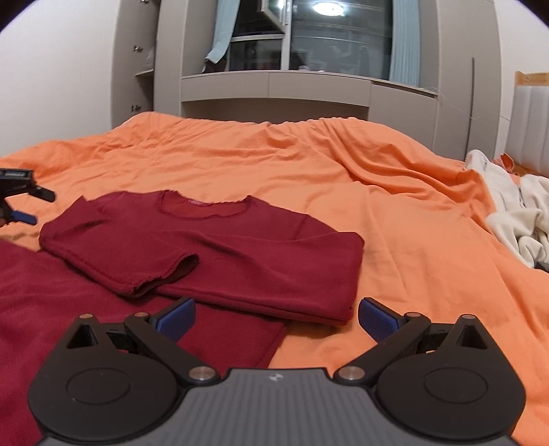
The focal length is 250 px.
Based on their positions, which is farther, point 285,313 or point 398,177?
point 398,177

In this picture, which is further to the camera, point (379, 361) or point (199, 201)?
point (199, 201)

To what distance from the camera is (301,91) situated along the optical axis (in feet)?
4.751

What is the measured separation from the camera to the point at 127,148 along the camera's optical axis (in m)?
0.900

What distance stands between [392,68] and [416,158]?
1604mm

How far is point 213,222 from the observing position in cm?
35.2

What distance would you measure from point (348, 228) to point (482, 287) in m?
0.211

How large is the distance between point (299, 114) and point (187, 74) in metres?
0.941

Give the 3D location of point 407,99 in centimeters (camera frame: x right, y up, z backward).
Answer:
(83.6, 88.2, -129.5)

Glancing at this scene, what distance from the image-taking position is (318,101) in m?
1.474

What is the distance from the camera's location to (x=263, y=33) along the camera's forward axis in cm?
179.8

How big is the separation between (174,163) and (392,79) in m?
1.858

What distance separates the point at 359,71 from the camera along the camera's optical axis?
1956mm

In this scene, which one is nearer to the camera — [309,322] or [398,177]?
[309,322]

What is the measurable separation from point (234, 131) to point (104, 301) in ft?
2.584

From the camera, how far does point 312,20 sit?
177.2 centimetres

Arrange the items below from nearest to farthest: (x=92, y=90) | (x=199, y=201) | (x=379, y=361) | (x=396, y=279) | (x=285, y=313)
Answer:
(x=379, y=361), (x=285, y=313), (x=396, y=279), (x=199, y=201), (x=92, y=90)

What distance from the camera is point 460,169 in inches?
20.39

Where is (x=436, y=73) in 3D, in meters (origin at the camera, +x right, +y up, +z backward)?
(1.069, 1.099, -1.183)

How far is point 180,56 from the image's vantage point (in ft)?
4.765

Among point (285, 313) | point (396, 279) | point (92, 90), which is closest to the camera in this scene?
point (285, 313)

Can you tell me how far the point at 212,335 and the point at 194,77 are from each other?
1921 millimetres

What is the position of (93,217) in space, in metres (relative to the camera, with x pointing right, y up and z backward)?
(-0.300, 0.033, -0.335)
